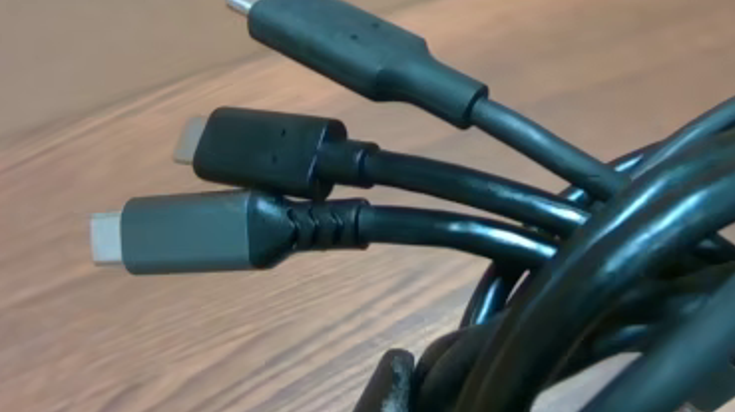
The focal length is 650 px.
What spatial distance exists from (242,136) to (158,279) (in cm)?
38.3

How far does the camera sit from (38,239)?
19.66 inches

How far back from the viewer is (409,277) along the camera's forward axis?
0.420 m

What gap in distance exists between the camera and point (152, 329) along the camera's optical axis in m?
0.438

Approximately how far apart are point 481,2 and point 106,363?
400 mm

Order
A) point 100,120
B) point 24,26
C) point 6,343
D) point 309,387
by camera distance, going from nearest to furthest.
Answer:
point 309,387 → point 6,343 → point 24,26 → point 100,120

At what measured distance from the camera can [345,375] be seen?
1.288ft

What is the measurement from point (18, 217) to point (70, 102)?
0.105 meters

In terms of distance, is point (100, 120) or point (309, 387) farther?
point (100, 120)

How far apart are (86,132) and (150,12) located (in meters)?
0.113

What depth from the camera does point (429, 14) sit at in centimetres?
56.1

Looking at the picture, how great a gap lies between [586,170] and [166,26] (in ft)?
1.657

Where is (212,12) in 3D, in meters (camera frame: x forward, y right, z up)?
(0.532, -0.124, 0.156)

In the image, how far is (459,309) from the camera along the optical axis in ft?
1.314

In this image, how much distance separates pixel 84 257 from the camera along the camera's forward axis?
482mm

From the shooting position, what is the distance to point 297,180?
9.6 cm

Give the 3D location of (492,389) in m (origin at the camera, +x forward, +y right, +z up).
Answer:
(0.068, 0.013, -0.019)

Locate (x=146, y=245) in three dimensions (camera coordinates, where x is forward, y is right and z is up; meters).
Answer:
(0.100, -0.032, -0.006)

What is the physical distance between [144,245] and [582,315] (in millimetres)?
65

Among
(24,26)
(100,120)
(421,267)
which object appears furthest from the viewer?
(100,120)

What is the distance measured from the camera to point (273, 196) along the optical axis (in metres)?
0.098

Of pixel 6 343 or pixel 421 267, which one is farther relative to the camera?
pixel 6 343

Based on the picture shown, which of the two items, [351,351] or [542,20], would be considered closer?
[351,351]
